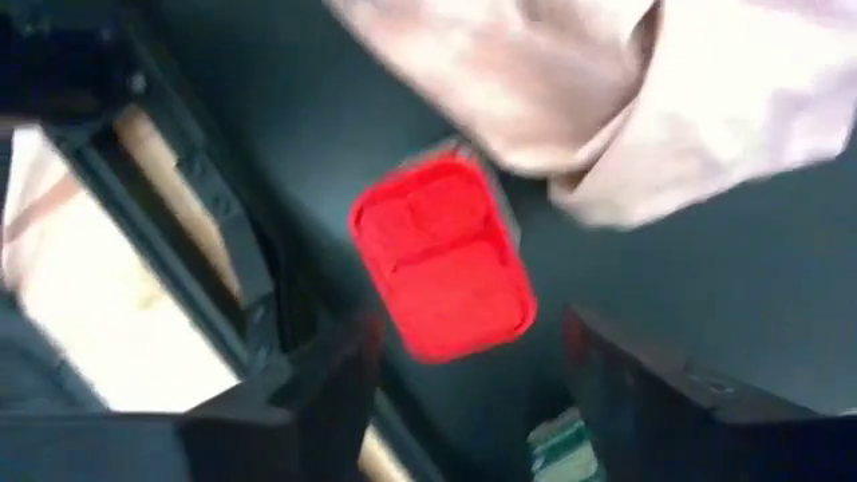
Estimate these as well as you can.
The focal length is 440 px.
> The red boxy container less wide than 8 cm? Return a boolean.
True
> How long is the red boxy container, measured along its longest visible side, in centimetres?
About 6.9 cm.
